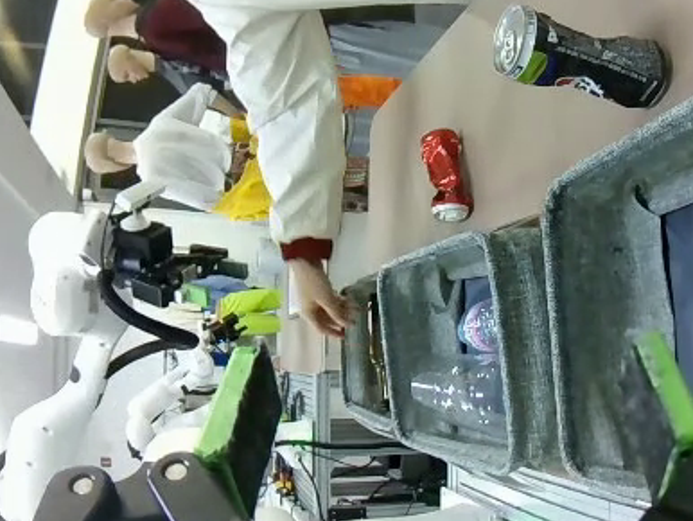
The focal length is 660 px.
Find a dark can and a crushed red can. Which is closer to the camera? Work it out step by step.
Dark can: at (623, 70), depth ~ 47.1 cm
Crushed red can: at (440, 148), depth ~ 85.6 cm
Depths: 47.1 < 85.6
Closer: dark can
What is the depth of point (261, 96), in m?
0.870
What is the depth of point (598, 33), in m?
0.584
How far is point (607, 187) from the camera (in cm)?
47.2
